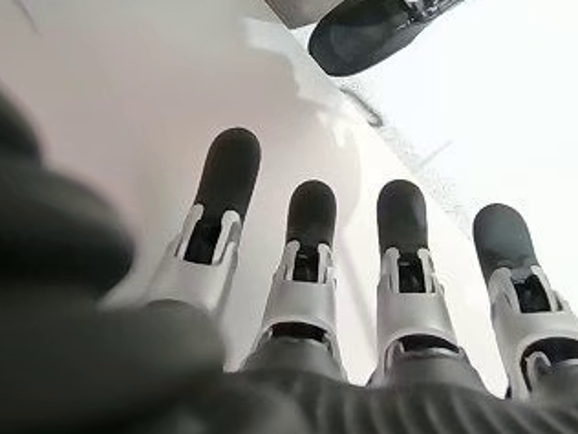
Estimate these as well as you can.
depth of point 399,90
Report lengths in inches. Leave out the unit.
19.1

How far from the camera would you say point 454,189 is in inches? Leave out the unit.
19.6

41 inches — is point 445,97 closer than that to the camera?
yep

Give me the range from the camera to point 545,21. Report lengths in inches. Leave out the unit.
17.6

